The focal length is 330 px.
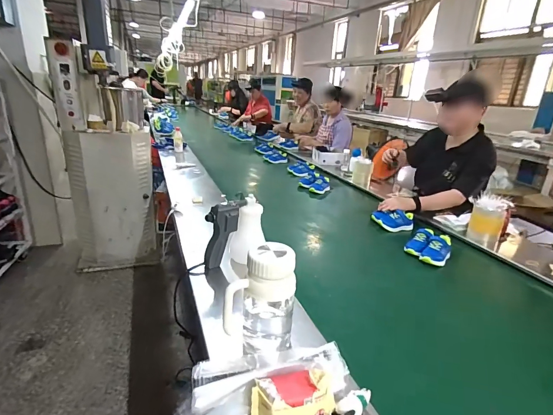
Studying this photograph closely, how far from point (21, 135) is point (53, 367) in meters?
1.452

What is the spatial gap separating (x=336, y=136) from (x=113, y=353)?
2.108 m

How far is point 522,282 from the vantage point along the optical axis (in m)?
1.069

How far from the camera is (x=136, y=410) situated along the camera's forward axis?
1.233 meters

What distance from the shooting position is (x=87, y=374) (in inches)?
53.49

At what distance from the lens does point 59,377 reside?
1.346 metres

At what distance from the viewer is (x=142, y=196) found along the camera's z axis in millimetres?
2167

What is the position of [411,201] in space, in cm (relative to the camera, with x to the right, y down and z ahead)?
(57.8, -2.7, 141.6)

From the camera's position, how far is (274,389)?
0.491 metres

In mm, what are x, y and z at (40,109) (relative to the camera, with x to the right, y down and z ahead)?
(-1561, -651, 2177)

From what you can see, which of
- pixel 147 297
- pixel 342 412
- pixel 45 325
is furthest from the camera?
pixel 147 297

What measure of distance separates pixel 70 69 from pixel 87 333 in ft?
4.778

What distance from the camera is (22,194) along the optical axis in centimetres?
213.0

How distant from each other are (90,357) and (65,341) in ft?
0.653

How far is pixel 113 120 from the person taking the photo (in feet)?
6.748

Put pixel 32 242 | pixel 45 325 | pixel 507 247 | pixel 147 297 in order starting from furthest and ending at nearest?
pixel 32 242 > pixel 147 297 > pixel 45 325 > pixel 507 247

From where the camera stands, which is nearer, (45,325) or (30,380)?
(30,380)

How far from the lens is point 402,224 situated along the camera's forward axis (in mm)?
1331

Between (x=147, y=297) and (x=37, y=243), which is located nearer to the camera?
(x=147, y=297)

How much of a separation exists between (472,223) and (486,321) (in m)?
0.403

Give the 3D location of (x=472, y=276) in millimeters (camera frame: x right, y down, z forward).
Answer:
(694, 245, 1171)

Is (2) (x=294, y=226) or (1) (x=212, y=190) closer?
(2) (x=294, y=226)

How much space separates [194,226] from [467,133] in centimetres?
126.4
